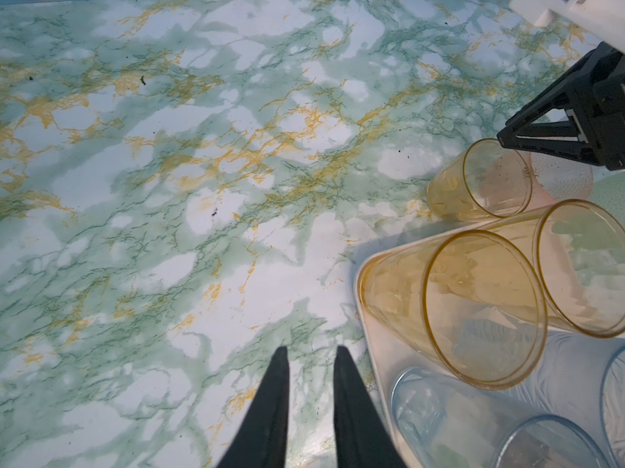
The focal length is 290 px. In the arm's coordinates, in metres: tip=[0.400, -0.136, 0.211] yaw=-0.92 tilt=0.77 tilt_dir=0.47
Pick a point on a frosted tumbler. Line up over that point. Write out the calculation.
Frosted tumbler: pixel (466, 430)
Where the gripper would land: (270, 312)
Gap right in the picture ≈ 0.113 m
Gap up in the picture ≈ -0.057 m
Picture right, in the arm's axes = (cos(yaw), sin(yaw)) = (cos(-0.92), sin(-0.92)) = (0.606, -0.796)
Picture up, in the arm's axes = (-sin(yaw), cos(yaw)) = (0.796, 0.606)
Move = gap right × picture right + gap up × picture up = 0.113 × (0.606, -0.796) + (-0.057) × (0.796, 0.606) = (0.023, -0.124) m
Target = tip + move = (0.400, -0.136) + (0.023, -0.124) = (0.423, -0.260) m
Distance to move = √(0.023² + (-0.124)²) = 0.126 m
Lined up before the move (within 0.02 m)? 0.126 ≥ 0.02, so no
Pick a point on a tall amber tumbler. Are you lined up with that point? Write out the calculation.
Tall amber tumbler: pixel (589, 261)
Where the gripper would land: (270, 312)
Gap right in the picture ≈ 0.234 m
Gap up in the picture ≈ 0.038 m
Picture right, in the arm's axes = (cos(yaw), sin(yaw)) = (cos(-0.92), sin(-0.92)) = (0.606, -0.796)
Picture up, in the arm's axes = (-sin(yaw), cos(yaw)) = (0.796, 0.606)
Move = gap right × picture right + gap up × picture up = 0.234 × (0.606, -0.796) + 0.038 × (0.796, 0.606) = (0.172, -0.163) m
Target = tip + move = (0.400, -0.136) + (0.172, -0.163) = (0.572, -0.299) m
Distance to move = √(0.172² + (-0.163)²) = 0.237 m
Lined up (within 0.02 m)? 0.237 ≥ 0.02, so no
